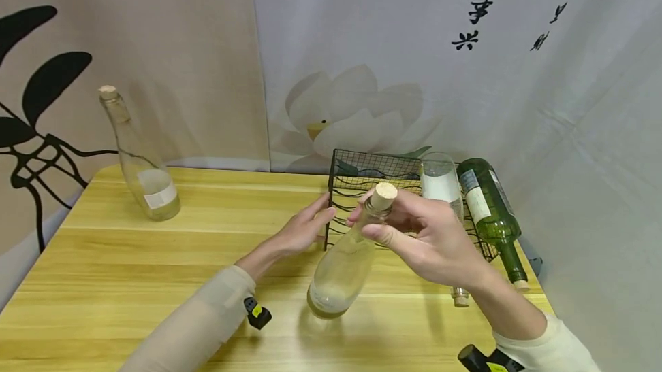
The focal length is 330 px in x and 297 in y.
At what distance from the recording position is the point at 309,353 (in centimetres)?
56.6

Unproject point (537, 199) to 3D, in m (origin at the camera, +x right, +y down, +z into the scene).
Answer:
(0.472, 0.033, 0.735)

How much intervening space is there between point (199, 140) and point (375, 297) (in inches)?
20.54

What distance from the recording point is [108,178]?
748 mm

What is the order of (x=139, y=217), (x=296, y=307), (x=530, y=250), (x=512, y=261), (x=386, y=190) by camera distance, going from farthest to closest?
(x=530, y=250) → (x=139, y=217) → (x=296, y=307) → (x=512, y=261) → (x=386, y=190)

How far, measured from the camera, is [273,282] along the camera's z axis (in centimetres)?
64.6

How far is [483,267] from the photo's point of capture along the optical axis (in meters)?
0.329

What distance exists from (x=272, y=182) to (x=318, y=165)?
0.407 feet

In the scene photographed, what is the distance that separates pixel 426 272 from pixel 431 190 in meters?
0.364

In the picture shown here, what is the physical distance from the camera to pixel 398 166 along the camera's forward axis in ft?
2.459

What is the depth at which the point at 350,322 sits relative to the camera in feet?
1.987

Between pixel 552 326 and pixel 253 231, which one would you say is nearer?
pixel 552 326

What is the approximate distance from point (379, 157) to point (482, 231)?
270 millimetres

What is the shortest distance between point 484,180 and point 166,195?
675 mm

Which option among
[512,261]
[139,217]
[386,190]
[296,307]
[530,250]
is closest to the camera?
[386,190]

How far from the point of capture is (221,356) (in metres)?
0.542

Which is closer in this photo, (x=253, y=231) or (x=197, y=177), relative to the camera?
(x=253, y=231)

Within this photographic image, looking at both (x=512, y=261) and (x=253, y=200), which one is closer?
(x=512, y=261)

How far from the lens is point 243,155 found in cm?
78.0

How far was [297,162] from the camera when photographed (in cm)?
81.7

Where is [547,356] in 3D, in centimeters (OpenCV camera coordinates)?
(21.8, 19.0, 33.4)

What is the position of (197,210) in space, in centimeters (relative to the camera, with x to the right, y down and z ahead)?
(-29.4, 5.9, 73.2)

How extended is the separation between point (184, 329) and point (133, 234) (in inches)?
13.56
